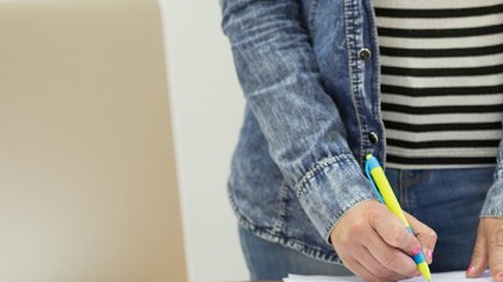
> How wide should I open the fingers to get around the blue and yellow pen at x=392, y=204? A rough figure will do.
Around 1 centimeter.
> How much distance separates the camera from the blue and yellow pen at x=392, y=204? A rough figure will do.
Around 142 centimeters.
